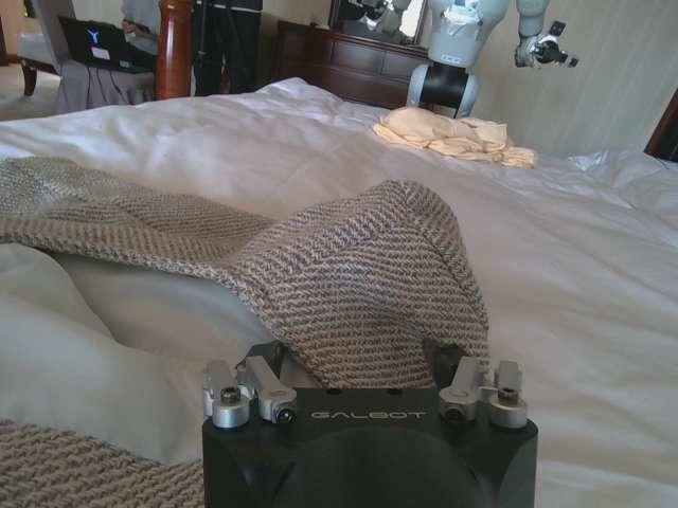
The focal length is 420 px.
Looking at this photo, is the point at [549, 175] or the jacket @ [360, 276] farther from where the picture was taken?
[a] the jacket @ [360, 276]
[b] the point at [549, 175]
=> [b] the point at [549, 175]
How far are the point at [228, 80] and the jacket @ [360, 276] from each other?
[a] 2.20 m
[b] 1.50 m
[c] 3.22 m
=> [a] 2.20 m
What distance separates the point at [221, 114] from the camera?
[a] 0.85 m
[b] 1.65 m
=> [a] 0.85 m
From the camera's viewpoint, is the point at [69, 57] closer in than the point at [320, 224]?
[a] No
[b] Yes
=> [a] No
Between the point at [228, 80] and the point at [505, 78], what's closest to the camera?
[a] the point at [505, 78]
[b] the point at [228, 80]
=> [b] the point at [228, 80]
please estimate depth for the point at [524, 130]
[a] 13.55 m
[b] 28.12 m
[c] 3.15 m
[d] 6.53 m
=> [c] 3.15 m
